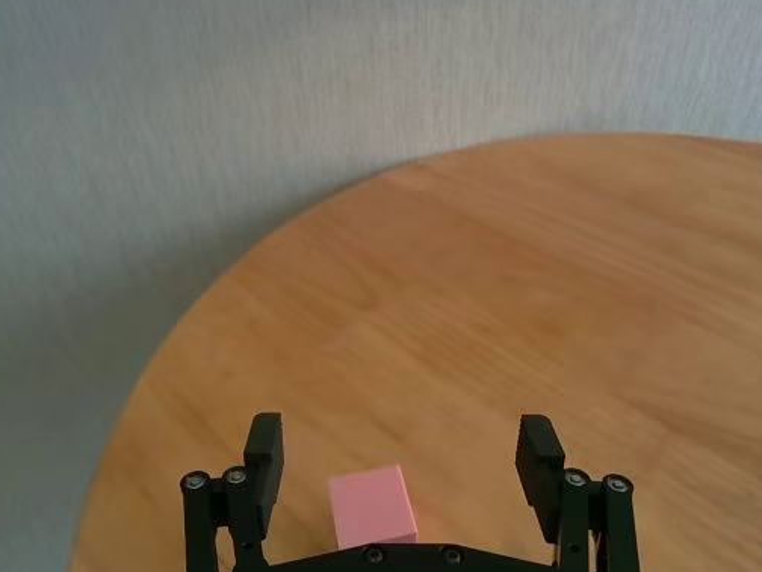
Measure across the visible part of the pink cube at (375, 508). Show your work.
Real size ~ 3.0 cm
Edge pixels: (333, 516), (410, 502)
Apparent size = sqrt((410 - 333)**2 + (516 - 502)**2) = 78 px
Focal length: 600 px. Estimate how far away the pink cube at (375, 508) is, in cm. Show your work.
Distance from the camera = focal length * real size / apparent size = 600 * 3.0 / 78 = 23.1 cm
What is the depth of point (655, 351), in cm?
31.4
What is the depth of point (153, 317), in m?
0.512
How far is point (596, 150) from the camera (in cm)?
47.2
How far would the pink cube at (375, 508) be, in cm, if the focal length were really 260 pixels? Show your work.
Distance from the camera = focal length * real size / apparent size = 260 * 3.0 / 78 = 10.0 cm
